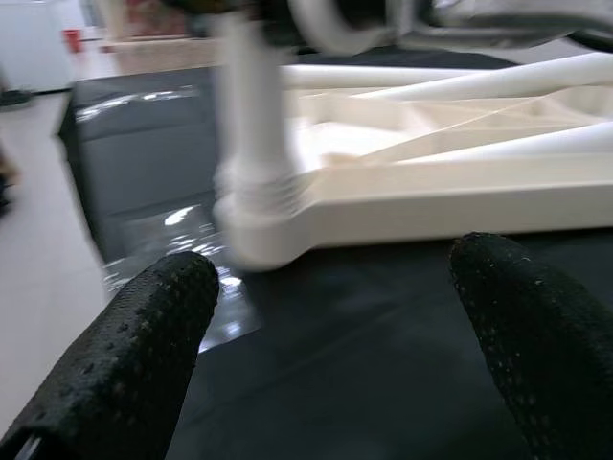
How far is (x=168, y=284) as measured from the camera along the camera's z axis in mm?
76

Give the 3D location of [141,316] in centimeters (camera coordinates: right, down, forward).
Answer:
(-2.9, 1.5, 6.7)

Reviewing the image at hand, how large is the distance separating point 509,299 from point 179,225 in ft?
0.82

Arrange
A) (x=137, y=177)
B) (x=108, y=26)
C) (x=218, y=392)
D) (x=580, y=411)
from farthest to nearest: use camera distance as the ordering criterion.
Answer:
(x=108, y=26) → (x=137, y=177) → (x=218, y=392) → (x=580, y=411)

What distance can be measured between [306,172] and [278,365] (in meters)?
0.10

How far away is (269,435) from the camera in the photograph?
0.502 feet

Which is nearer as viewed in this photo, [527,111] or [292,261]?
[292,261]

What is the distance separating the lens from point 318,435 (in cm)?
15.3

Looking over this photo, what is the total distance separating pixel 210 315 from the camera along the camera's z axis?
0.10 m

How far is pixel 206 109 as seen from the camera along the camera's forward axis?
0.52m

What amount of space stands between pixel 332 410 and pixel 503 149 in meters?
0.20

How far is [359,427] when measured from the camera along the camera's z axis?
15.4 centimetres

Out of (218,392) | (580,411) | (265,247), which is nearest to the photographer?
(580,411)

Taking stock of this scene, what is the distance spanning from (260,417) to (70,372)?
0.383 feet

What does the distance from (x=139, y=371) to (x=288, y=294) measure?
0.521ft

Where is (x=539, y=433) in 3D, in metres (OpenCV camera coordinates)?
(0.041, 0.036, 0.069)

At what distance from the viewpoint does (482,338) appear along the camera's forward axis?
0.286 feet

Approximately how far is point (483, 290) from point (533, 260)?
0.01m

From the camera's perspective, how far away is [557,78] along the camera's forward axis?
1.456 ft

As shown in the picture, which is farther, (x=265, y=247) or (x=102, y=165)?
(x=102, y=165)

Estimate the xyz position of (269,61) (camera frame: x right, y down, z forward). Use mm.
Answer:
(-18, -76, 173)

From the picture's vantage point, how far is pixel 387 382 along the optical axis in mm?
171

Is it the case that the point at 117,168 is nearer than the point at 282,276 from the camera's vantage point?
No
